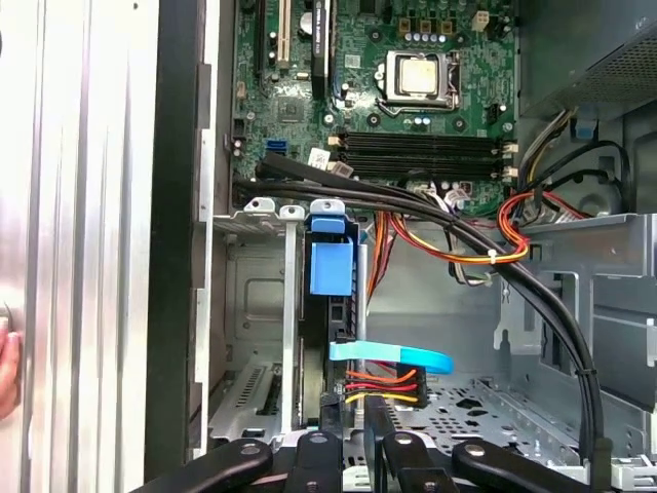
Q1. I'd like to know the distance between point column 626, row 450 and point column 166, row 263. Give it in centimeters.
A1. 26.4 centimeters.

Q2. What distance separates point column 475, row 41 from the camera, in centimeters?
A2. 35.5 centimeters.

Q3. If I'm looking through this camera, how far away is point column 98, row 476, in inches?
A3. 14.0 inches.

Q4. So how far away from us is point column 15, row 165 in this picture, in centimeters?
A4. 35.3 centimeters.

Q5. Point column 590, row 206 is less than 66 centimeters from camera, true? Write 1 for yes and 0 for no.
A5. 1

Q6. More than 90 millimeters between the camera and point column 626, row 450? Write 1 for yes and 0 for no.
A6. 1

